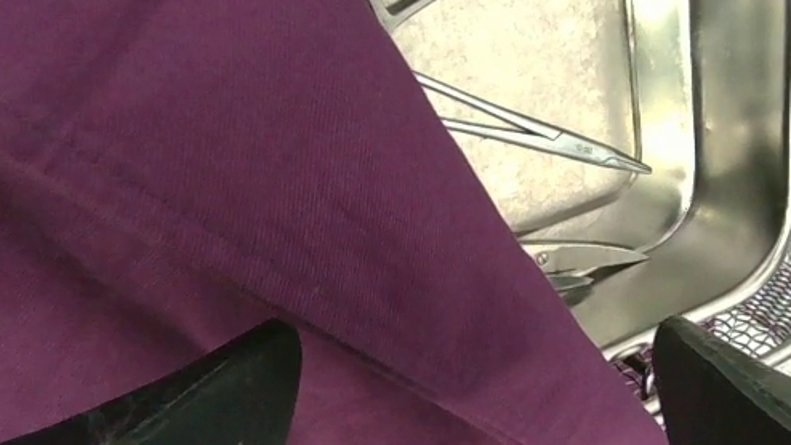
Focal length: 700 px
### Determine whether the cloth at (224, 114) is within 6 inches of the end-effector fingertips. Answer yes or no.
Yes

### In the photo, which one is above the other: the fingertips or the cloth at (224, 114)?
The cloth at (224, 114)

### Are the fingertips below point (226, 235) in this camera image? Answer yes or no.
Yes

